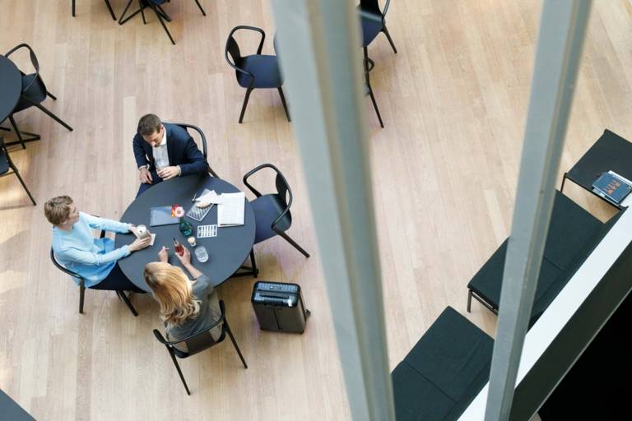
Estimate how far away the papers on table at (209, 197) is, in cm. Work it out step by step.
Edge pixels: (195, 200), (220, 200)
True size ≈ 18.5 cm
Size in the image = 220 - 195 = 25 px
Focal length ≈ 710 px
Depth = focal length × true size / size in the image = 710 × 18.5 / 25 = 525.4 cm
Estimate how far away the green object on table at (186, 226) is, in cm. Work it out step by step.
Edge pixels: (181, 216), (189, 237)
True size ≈ 15.6 cm
Size in the image = √((189 - 181)² + (237 - 216)²) = 22 px
Depth = focal length × true size / size in the image = 710 × 15.6 / 22 = 503.5 cm
